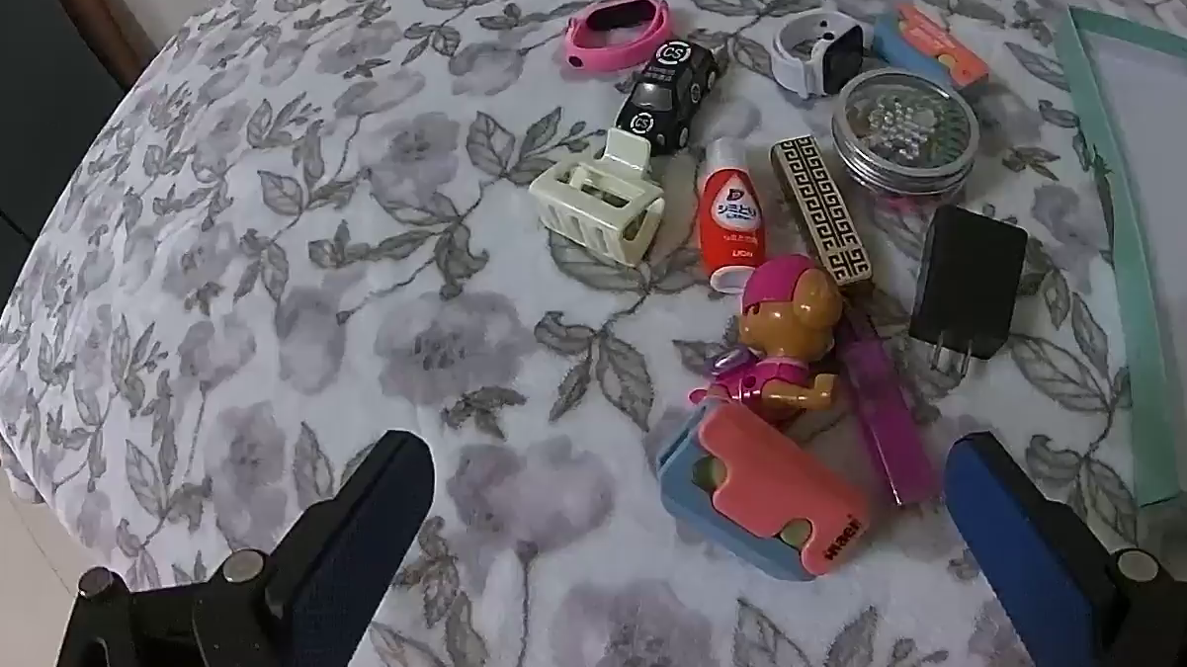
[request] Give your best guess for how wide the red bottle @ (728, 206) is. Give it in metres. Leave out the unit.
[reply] 0.027
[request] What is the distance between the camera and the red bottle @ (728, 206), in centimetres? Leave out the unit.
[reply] 25.7
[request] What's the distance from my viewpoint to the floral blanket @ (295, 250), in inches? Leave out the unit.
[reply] 11.5
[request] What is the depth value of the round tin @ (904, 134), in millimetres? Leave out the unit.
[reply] 258
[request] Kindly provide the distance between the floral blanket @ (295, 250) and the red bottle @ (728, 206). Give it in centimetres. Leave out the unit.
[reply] 24.2
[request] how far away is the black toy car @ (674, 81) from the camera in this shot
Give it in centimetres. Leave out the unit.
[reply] 29.1
